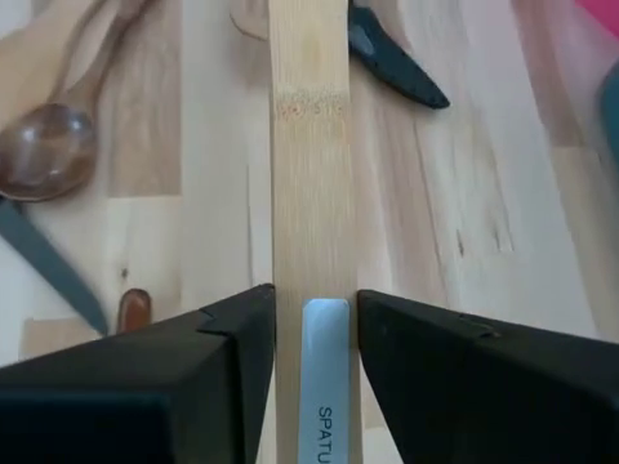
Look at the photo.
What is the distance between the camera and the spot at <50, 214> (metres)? approximately 0.245 metres
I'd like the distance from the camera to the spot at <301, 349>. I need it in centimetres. approximately 10.4 centimetres
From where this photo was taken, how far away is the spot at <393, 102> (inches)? approximately 12.0 inches
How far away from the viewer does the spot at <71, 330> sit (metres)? approximately 0.228 metres
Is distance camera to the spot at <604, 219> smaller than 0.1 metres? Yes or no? no
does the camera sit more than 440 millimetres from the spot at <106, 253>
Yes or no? no
